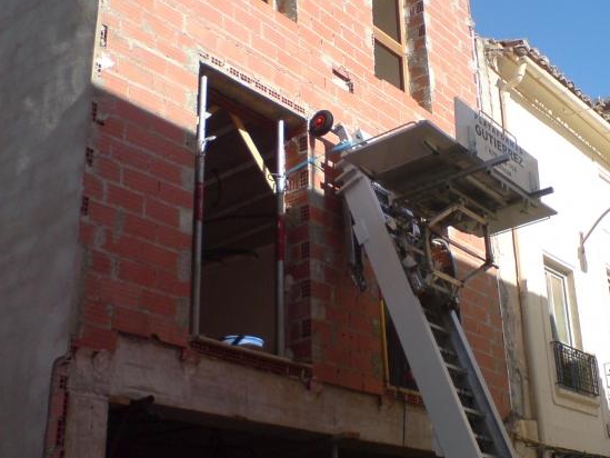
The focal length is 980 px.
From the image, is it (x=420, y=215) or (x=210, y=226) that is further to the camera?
(x=210, y=226)

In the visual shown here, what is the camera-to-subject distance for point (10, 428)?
20.4ft

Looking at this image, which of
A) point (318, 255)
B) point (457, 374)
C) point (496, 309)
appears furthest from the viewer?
point (496, 309)

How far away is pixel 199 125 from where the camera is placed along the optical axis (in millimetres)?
7663

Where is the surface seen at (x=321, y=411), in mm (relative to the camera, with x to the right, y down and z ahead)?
(132, 1436, 7709)

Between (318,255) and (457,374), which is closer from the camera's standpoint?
(457,374)

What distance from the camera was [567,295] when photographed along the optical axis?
43.1 ft

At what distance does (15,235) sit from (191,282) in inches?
52.8

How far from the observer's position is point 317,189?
8.54m

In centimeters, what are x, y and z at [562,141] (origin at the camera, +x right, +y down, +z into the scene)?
(380, -129, 1424)

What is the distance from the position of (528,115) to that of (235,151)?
4762 mm

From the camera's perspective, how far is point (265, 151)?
9.61m

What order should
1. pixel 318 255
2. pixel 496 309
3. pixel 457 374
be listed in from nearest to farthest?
pixel 457 374
pixel 318 255
pixel 496 309

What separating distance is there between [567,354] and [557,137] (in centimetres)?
353

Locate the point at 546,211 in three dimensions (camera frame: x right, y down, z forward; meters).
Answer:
(2.02, -0.14, 8.12)

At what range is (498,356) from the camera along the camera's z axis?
10226mm

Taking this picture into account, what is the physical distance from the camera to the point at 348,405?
7.99m

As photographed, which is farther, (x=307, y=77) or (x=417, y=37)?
(x=417, y=37)

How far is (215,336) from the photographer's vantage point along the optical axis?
11.7 metres

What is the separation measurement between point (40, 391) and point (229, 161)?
208 inches

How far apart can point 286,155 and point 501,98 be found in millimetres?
4914

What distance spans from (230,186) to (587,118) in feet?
19.5

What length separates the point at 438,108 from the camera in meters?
10.8
